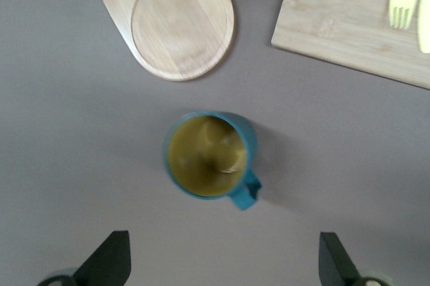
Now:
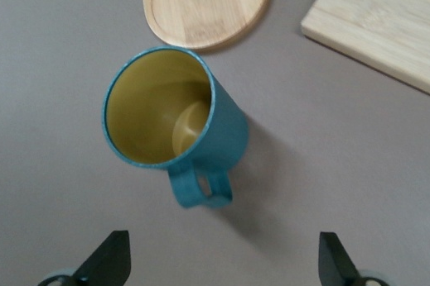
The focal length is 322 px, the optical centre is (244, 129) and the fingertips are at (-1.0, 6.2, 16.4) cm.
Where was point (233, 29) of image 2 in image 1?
[217, 55]
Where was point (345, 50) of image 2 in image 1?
[310, 55]
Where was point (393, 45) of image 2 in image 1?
[344, 47]
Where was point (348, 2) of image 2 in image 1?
[303, 17]
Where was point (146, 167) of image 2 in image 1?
[214, 199]
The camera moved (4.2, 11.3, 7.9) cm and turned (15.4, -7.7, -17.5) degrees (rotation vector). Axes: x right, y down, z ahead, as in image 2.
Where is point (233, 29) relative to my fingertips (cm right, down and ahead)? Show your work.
In image 1: (217, 55)
Lens distortion: small
With the camera's turn undone = (217, 55) rotated by (-15.4, 7.7, 17.5) degrees = (270, 144)
Shift in y = 144 - 29 = 115 px
Pixels from centre = 144 - 129 = 15 px
Depth = (focal length * move down - pixels from centre * move ahead) / shift = (322 * 11.3 - 15 * 7.9) / 115 = (3638.6 - 118.5) / 115 = 3520.1 / 115 = 30.6 cm
Right of the camera = (x - centre x) * depth / focal length = (233 - 244) * 30.6 / 322 = -1.0 cm
Down from the camera = (y - centre y) * depth / focal length = (29 - 129) * 30.6 / 322 = -9.5 cm
From the fingertips = (right, down, depth) - fingertips = (-1.0, -9.5, 30.6) - (-1.0, 6.2, 16.4) = (0.0, -15.7, 14.2) cm
Would closing now pinch that exact spot? no
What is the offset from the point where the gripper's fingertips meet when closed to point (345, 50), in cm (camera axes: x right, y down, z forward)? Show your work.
In image 1: (310, 55)
Lens distortion: small
With the camera's turn undone = (310, 55) rotated by (-15.4, 7.7, 17.5) degrees = (361, 171)
Shift in y = 171 - 50 = 121 px
Pixels from centre = 171 - 129 = 42 px
Depth = (focal length * move down - pixels from centre * move ahead) / shift = (322 * 11.3 - 42 * 7.9) / 121 = (3638.6 - 331.8) / 121 = 3306.8 / 121 = 27.3 cm
Right of the camera = (x - centre x) * depth / focal length = (345 - 244) * 27.3 / 322 = 8.6 cm
Down from the camera = (y - centre y) * depth / focal length = (50 - 129) * 27.3 / 322 = -6.7 cm
From the fingertips = (right, down, depth) - fingertips = (8.6, -6.7, 27.3) - (-1.0, 6.2, 16.4) = (9.6, -12.9, 10.9) cm
Would closing now pinch that exact spot? no
